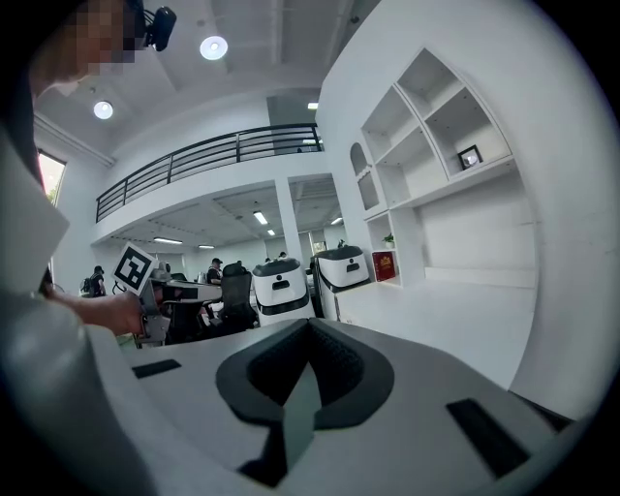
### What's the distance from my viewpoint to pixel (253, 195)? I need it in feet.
approx. 10.0 feet

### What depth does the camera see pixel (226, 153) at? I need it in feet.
approx. 7.7 feet

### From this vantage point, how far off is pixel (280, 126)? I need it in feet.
approx. 8.4 feet

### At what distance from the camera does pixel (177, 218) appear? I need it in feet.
approx. 9.7 feet

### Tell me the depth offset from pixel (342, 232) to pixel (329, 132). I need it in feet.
approx. -11.8 feet

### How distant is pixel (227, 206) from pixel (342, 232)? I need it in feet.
approx. 13.3 feet

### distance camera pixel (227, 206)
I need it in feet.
approx. 10.7 feet

